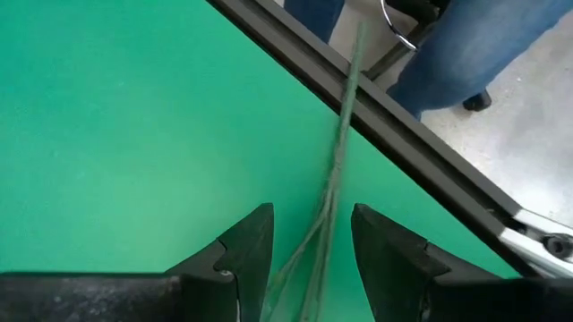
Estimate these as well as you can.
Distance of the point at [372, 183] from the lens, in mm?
152 mm
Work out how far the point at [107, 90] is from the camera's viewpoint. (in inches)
6.2 in
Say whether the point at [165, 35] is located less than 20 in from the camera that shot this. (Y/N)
Y
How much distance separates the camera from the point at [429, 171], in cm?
15.4 cm
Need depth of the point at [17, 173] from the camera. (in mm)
150 mm
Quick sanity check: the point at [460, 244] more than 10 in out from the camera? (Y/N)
N
